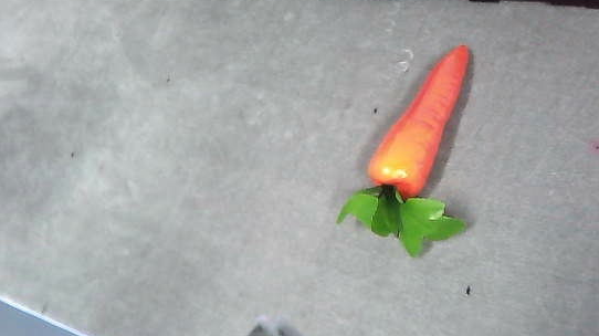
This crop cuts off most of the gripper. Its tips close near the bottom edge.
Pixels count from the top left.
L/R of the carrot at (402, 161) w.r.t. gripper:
right
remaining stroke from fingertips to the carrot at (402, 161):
0.234 meters
